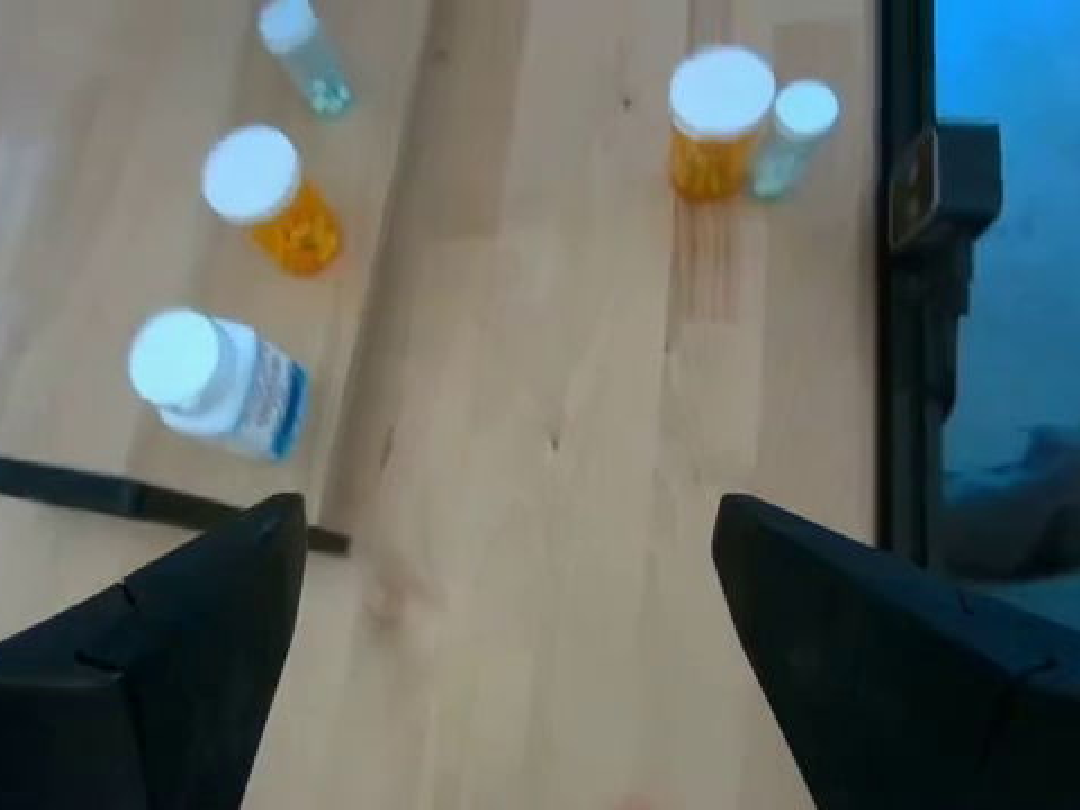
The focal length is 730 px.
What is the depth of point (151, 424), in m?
0.37
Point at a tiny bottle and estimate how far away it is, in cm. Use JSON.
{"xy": [806, 102], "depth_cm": 32.1}
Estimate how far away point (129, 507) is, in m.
0.21
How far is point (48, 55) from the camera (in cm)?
53.0
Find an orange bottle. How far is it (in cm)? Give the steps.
Pixel: (262, 194)
Edge pixels: (219, 142), (333, 257)
Size in pixels = √((333 - 219)² + (257 - 142)²) = 162 px
True size ≈ 7.6 cm
Depth = focal length × true size / size in pixels = 730 × 7.6 / 162 = 34.2 cm
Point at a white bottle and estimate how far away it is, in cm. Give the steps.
Pixel: (226, 385)
Edge pixels: (198, 438), (239, 324)
Size in pixels = √((239 - 198)² + (438 - 324)²) = 121 px
True size ≈ 5.0 cm
Depth = focal length × true size / size in pixels = 730 × 5.0 / 121 = 30.2 cm
